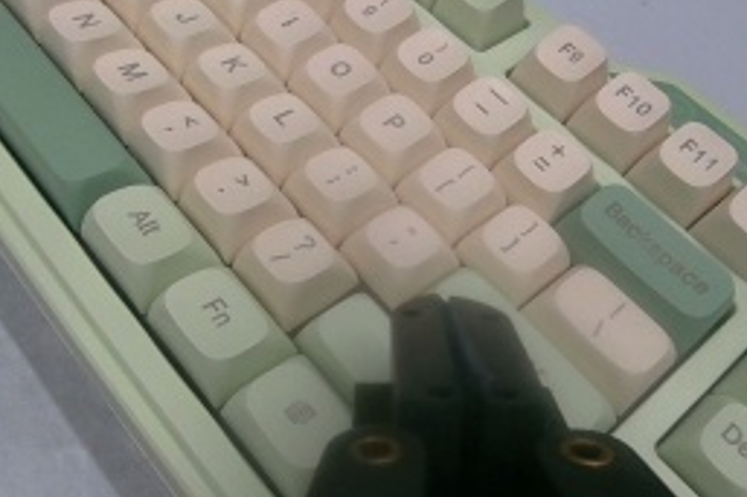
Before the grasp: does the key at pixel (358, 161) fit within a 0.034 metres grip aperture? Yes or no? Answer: yes
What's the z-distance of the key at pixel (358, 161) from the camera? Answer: Estimated at 130 millimetres.
